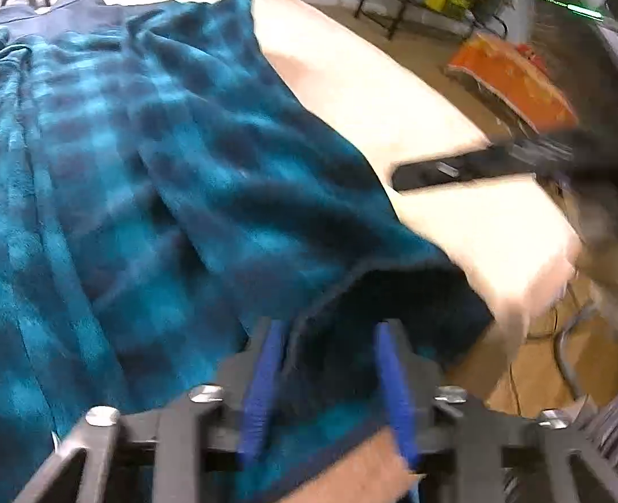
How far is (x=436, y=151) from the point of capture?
1.256 ft

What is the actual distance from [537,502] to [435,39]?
269.0cm

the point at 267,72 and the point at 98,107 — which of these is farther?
the point at 267,72

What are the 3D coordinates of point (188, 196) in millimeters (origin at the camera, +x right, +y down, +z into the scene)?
(-82, -37, 227)

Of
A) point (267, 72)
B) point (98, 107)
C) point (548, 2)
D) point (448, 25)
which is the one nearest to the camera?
point (548, 2)

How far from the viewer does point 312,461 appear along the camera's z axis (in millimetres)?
155

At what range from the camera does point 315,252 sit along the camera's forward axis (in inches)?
8.76

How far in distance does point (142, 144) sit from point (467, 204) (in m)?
0.313

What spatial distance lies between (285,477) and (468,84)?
1.891 metres

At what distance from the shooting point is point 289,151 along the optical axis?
265 millimetres

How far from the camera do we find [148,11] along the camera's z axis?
40.9 centimetres

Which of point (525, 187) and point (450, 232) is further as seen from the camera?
point (525, 187)

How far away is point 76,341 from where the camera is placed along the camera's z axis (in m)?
0.150

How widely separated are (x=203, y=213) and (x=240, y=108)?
123 millimetres

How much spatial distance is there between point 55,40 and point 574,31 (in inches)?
21.07

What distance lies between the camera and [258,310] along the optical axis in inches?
7.52

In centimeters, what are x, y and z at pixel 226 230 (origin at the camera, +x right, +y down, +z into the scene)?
(-5.2, -1.3, 21.8)

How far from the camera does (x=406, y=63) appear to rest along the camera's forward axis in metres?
1.478

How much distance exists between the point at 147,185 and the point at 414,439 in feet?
0.746

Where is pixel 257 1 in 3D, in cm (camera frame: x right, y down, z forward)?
(-10.3, -47.5, 54.6)

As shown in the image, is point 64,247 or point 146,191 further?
point 146,191

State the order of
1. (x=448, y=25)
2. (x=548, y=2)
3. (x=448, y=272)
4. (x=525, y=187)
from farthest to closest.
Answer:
(x=448, y=25), (x=525, y=187), (x=448, y=272), (x=548, y=2)

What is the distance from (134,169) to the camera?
231 millimetres
